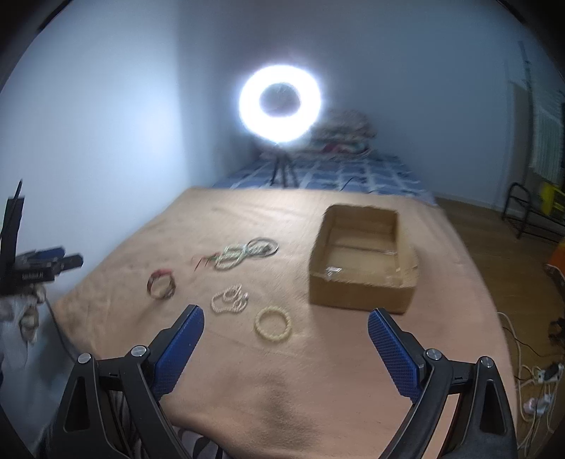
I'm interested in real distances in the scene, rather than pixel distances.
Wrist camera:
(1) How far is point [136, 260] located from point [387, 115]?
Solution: 179.9 cm
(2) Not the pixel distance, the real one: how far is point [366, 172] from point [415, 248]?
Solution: 70.3 cm
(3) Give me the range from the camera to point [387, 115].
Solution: 132.5 cm
